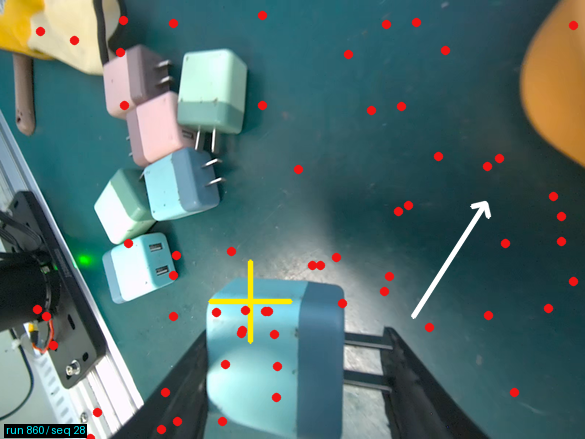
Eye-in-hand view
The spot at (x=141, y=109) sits 7 inches from the camera.
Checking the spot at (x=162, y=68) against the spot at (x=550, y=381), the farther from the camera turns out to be the spot at (x=162, y=68).
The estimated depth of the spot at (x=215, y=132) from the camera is 7 inches.
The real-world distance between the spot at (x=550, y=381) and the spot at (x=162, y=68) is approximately 12 inches.
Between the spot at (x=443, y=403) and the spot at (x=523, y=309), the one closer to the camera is the spot at (x=443, y=403).
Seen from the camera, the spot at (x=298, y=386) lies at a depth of 3 inches.
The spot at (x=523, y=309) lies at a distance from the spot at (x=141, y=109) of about 10 inches.
